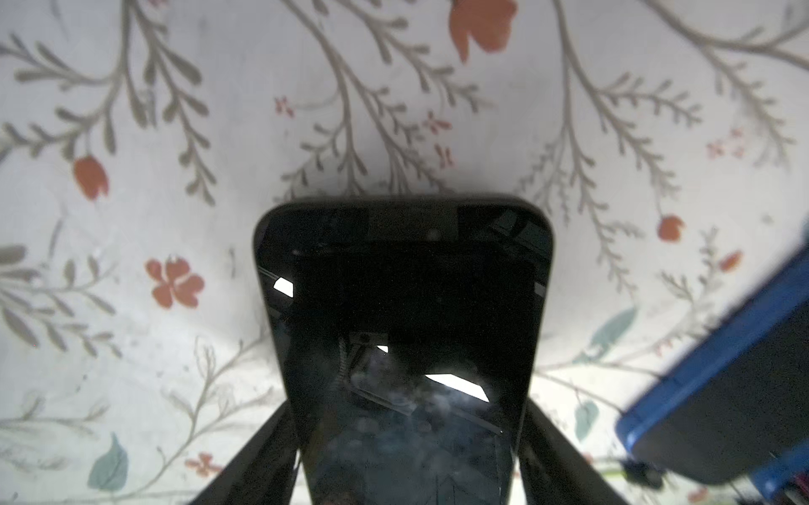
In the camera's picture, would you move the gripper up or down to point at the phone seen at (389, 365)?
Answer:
up
